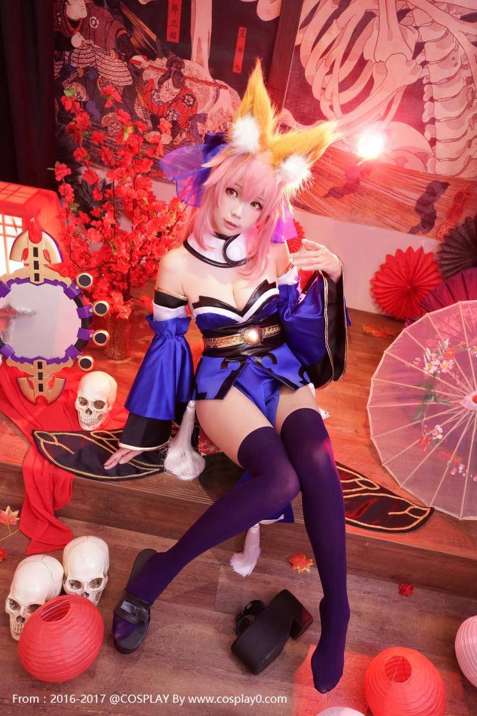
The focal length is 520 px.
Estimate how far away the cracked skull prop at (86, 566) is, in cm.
125.7
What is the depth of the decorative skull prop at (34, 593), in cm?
118.4
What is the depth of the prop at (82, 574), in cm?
125.7
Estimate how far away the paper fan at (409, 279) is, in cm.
282.9
